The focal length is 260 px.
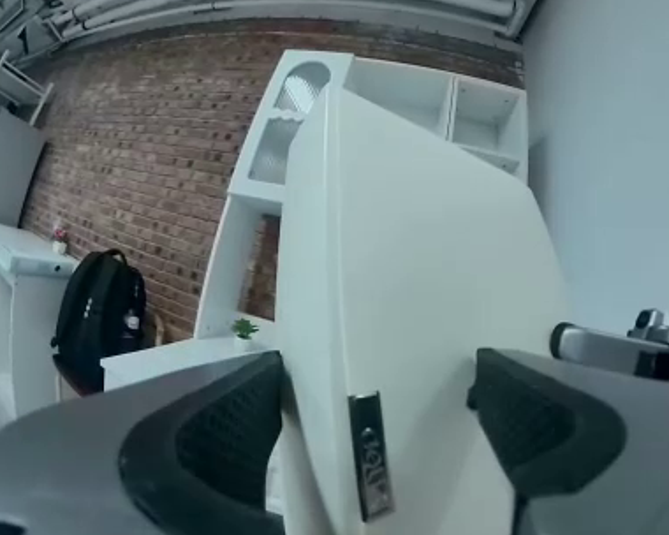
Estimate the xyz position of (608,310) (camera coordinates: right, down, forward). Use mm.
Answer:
(743, 161, 515)

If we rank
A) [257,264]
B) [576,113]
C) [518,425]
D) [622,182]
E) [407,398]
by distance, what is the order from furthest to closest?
[257,264], [576,113], [622,182], [407,398], [518,425]

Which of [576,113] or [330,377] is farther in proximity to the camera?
[576,113]

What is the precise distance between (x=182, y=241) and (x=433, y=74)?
138.9 cm

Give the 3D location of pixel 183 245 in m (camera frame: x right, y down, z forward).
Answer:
(-0.757, -0.090, 1.292)

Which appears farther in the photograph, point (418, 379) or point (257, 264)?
point (257, 264)

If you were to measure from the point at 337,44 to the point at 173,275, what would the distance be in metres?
1.543

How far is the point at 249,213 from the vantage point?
3.484 ft

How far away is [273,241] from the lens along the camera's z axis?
47.37 inches

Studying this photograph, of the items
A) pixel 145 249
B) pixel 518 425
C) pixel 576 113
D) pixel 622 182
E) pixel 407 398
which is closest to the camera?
pixel 518 425

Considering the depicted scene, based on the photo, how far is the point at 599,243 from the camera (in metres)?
0.568

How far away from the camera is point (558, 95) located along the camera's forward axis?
74.2 cm

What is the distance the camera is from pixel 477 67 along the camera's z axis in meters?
1.073

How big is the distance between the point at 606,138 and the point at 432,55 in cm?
106.0

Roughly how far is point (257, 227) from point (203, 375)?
120.7cm

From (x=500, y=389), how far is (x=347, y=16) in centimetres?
194.7

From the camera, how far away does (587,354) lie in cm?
12.5

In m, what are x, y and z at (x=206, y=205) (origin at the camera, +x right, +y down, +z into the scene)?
(-0.646, -0.293, 1.281)

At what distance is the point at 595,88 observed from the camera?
52.3 centimetres

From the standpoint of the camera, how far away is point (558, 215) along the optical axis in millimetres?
775

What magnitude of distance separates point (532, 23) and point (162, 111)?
7.775 ft

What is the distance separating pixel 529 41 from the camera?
94.3cm

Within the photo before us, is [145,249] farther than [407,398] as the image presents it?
Yes
